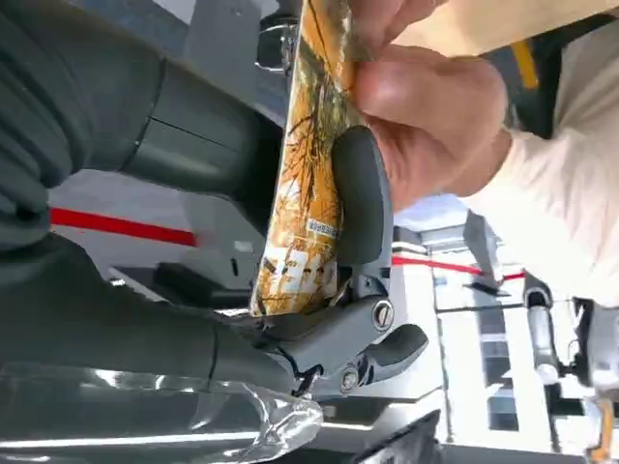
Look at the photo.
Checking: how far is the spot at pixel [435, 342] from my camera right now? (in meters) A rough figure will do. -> Approximately 6.00 meters
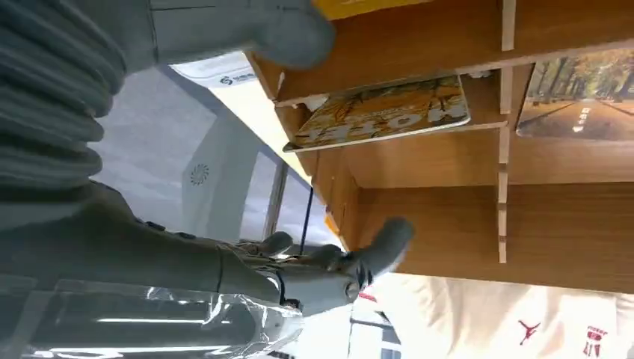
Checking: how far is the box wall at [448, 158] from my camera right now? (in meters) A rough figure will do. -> Approximately 0.21 meters
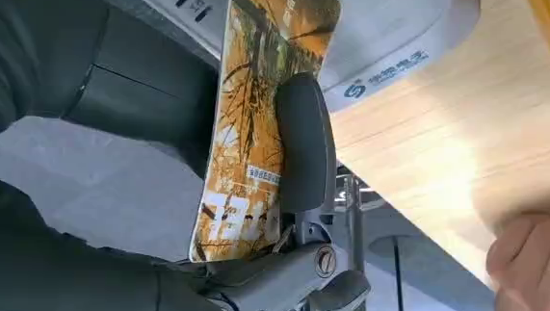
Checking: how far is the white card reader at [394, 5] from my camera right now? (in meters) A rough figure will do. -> Approximately 0.15 meters
